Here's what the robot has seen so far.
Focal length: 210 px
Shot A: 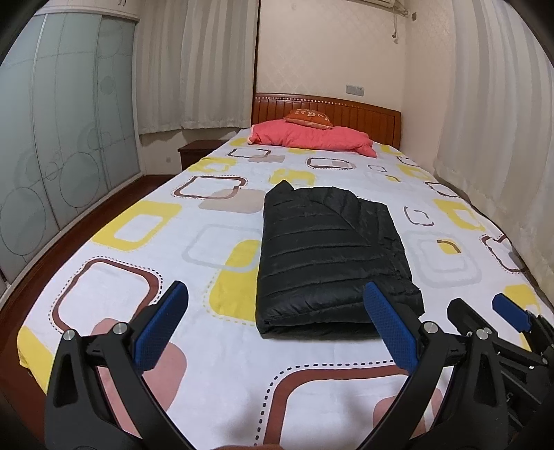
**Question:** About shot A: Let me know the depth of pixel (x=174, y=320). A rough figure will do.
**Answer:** 9 centimetres

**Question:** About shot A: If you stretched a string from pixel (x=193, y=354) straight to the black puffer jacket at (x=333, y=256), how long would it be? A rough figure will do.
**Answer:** 25 centimetres

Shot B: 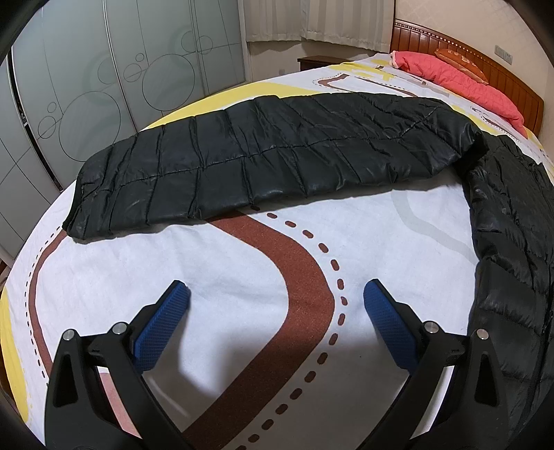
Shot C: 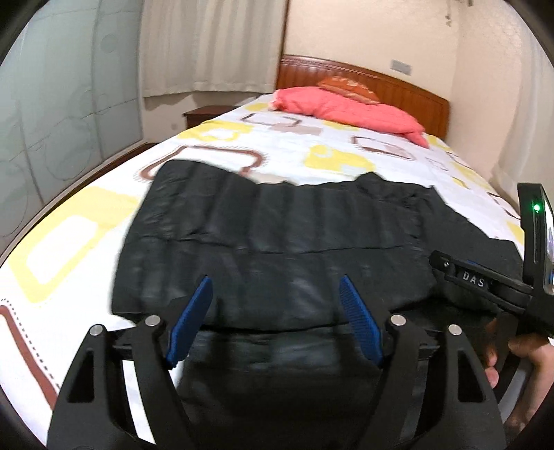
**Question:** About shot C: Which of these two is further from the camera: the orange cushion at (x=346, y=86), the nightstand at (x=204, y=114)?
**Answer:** the nightstand

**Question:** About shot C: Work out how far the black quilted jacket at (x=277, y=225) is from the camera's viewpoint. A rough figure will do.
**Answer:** 22 centimetres

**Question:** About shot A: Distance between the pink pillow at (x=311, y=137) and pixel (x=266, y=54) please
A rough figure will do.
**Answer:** 105 centimetres

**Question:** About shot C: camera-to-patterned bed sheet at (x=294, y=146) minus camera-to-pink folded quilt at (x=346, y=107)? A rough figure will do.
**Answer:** -42 centimetres

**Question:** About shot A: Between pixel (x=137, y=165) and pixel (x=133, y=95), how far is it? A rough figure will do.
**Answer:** 90 centimetres

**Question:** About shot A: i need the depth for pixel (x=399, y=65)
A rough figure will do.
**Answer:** 136 centimetres

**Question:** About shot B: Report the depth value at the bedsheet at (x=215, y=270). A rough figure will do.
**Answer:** 12 centimetres

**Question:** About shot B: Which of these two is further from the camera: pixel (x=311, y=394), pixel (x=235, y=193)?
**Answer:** pixel (x=235, y=193)

